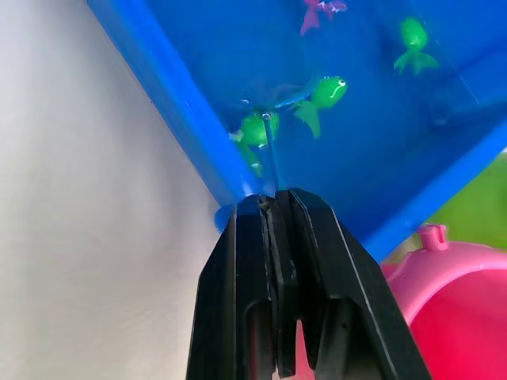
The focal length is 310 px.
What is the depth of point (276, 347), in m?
0.064
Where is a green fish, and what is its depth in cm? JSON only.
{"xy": [414, 35], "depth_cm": 20.7}
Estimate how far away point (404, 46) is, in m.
0.210
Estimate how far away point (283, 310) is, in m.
0.063
